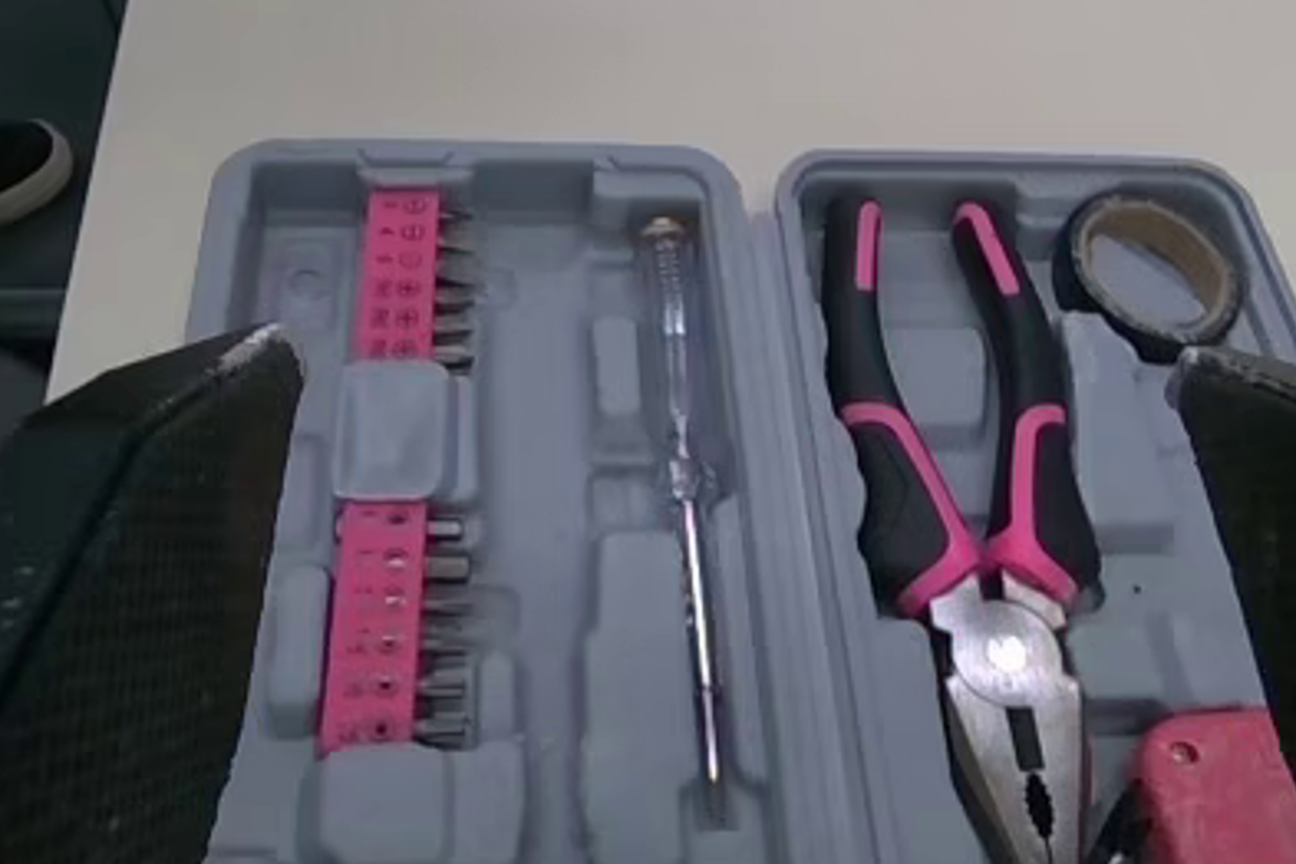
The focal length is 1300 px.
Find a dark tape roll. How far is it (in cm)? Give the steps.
Position in the image: (1126, 219)
Edges: (1069, 225), (1229, 329)
Apparent span = √((1229 - 1069)² + (329 - 225)²) = 191 px
Real span ≈ 4.3 cm
Distance = focal length × real span / apparent span = 1300 × 4.3 / 191 = 29.3 cm
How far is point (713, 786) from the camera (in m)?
0.22
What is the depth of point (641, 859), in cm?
21.5
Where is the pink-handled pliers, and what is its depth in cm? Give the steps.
Position in the image: (994, 588)
Edges: (867, 567), (1090, 522)
Apparent span = √((1090 - 867)² + (567 - 522)²) = 227 px
Real span ≈ 4.7 cm
Distance = focal length × real span / apparent span = 1300 × 4.7 / 227 = 26.9 cm
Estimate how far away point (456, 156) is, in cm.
29.8
